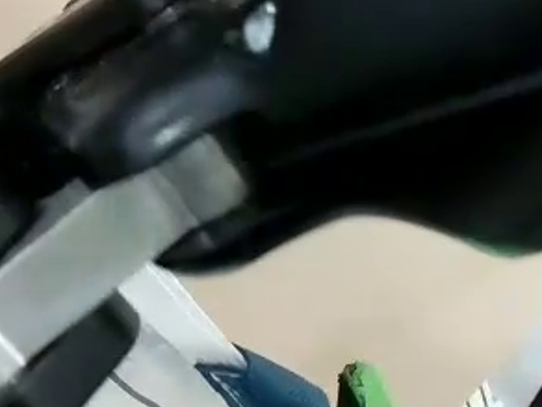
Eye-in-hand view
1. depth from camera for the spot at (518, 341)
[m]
I'd say 0.630 meters.
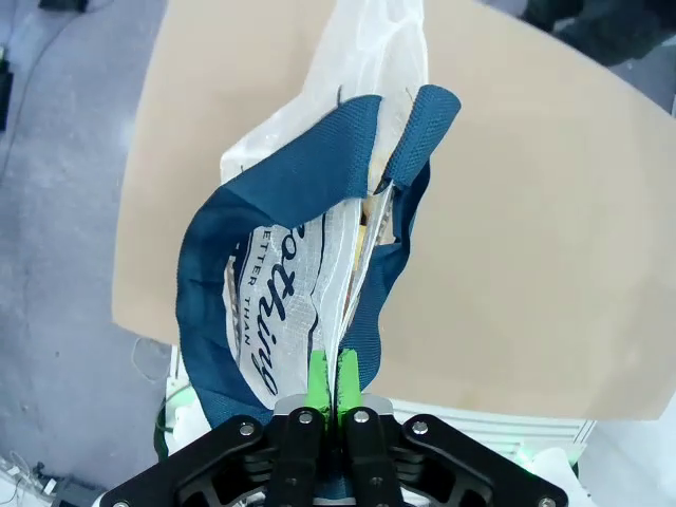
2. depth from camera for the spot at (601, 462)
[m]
I'd say 1.235 meters.
